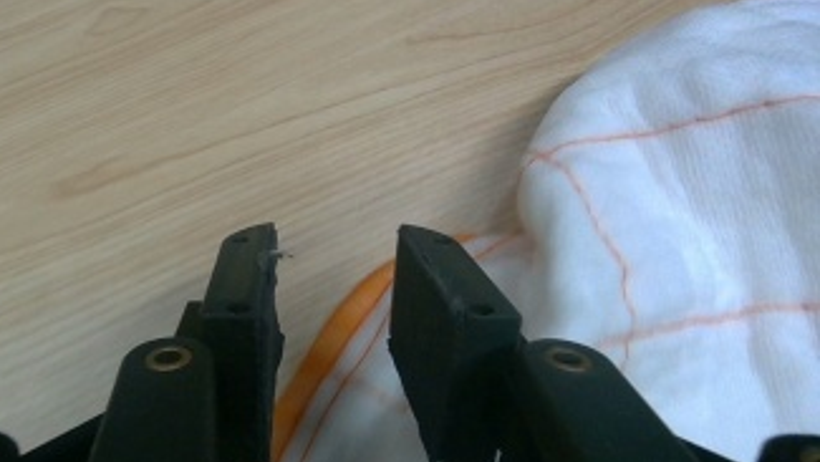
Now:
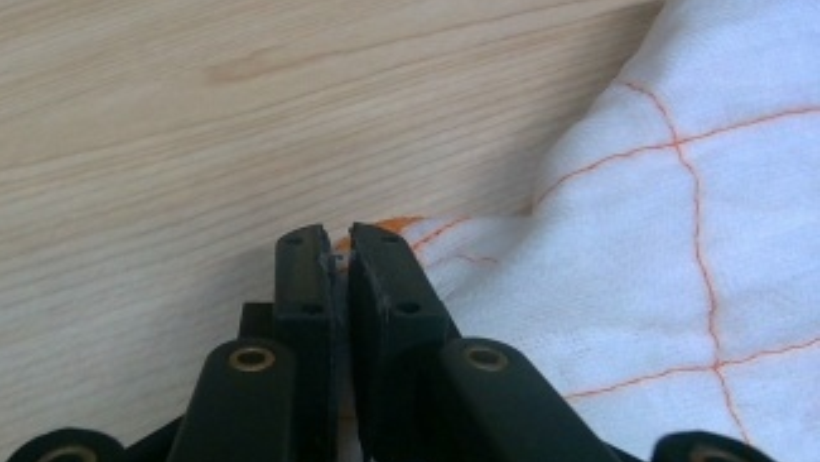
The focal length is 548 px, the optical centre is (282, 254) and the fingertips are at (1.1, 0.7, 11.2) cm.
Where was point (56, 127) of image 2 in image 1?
out of view
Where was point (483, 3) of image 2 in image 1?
[310, 96]
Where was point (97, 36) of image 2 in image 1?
out of view
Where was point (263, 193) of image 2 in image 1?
[100, 299]
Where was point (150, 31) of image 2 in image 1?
[3, 153]
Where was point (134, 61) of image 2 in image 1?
out of view
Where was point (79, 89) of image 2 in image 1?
out of view
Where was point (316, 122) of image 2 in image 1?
[154, 225]
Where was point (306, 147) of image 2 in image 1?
[144, 250]
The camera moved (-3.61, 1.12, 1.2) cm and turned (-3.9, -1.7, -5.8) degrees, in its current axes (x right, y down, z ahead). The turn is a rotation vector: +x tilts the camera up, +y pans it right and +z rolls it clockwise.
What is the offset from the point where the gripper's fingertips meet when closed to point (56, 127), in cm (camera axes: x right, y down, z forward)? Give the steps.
In image 1: out of view, so can't triangulate
Estimated depth ≈ 12.8 cm
Right of the camera = (x - centre x) · depth / focal length = (56 - 282) · 12.8 / 548 = -5.3 cm
Down from the camera = (y - centre y) · depth / focal length = (127 - 254) · 12.8 / 548 = -3.0 cm
Offset = (right, down, depth) - fingertips = (-5.3, -3.0, 12.8) - (1.1, 0.7, 11.2) = (-6.4, -3.7, 1.6) cm
Between the fingers? no
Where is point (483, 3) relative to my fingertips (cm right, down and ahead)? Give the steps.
In image 1: (310, 96)
Lens distortion: small
Corrected for the turn = (310, 96) rotated by (3.9, 1.7, 5.8) degrees = (345, 59)
Disparity in x = 345 - 483 = -138 px
Pixels from centre = 345 - 282 = 63 px
Depth = (focal length · move right - pixels from centre · move ahead) / disparity = (548 · (-3.61) - 63 · 1.2) / (-138) = (-1978.28 - 75.6) / (-138) = -2053.88 / (-138) = 14.9 cm
Right of the camera = (x - centre x) · depth / focal length = (483 - 282) · 14.9 / 548 = 5.5 cm
Down from the camera = (y - centre y) · depth / focal length = (3 - 254) · 14.9 / 548 = -6.8 cm
Offset = (right, down, depth) - fingertips = (5.5, -6.8, 14.9) - (1.1, 0.7, 11.2) = (4.4, -7.5, 3.7) cm
Between the fingers? no
